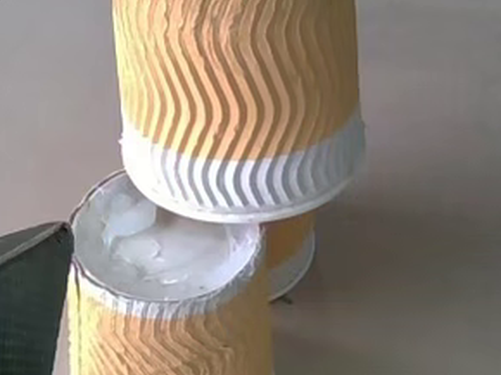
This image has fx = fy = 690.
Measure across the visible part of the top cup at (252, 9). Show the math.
True size ≈ 5.6 cm
Endpoints: (114, 20), (352, 2)
Size in the image = √((352 − 114)² + (20 − 2)²) = 239 px
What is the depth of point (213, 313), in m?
0.171
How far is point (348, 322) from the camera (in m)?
0.261
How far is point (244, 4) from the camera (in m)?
0.145
